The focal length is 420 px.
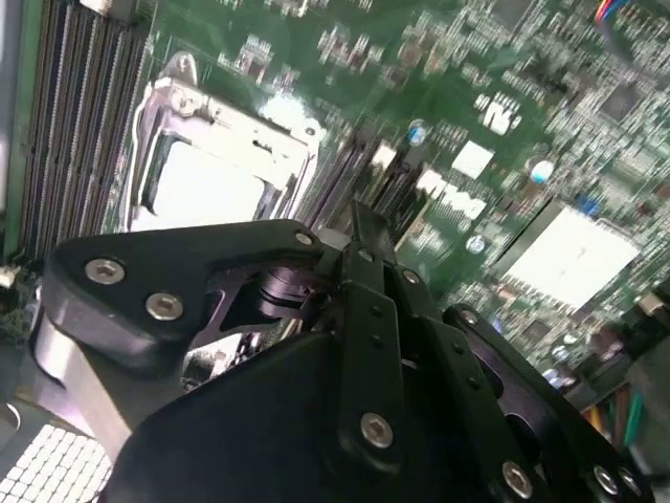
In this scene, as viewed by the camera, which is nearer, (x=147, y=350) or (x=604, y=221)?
(x=147, y=350)

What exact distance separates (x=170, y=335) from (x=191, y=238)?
0.100 feet

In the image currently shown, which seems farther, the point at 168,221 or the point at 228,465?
the point at 168,221

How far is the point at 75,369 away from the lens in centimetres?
7.1

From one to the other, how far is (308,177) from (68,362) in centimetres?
12.8

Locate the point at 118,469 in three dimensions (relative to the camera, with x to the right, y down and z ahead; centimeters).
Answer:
(-2.7, 2.8, 5.2)

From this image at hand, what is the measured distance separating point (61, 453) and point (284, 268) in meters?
0.21

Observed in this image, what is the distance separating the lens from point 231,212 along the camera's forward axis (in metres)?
0.19

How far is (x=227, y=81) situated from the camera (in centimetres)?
16.6

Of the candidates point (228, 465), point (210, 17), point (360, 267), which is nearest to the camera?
point (228, 465)

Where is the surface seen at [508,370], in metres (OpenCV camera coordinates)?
(0.046, 0.032, 0.108)

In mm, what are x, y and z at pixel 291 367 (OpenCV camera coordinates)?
(-8, 22, 78)

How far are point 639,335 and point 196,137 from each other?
23.3 centimetres

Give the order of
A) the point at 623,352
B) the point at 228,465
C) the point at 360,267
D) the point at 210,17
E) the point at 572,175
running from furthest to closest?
the point at 623,352 → the point at 572,175 → the point at 210,17 → the point at 360,267 → the point at 228,465

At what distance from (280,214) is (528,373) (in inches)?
4.86

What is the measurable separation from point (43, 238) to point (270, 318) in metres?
0.17

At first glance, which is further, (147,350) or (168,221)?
(168,221)

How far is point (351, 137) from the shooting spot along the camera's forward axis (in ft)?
0.57

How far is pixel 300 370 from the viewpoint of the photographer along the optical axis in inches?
3.09

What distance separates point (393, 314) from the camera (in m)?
0.10

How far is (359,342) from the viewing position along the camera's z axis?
8.3cm

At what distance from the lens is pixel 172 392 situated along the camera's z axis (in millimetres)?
70

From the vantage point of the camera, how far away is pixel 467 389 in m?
0.08
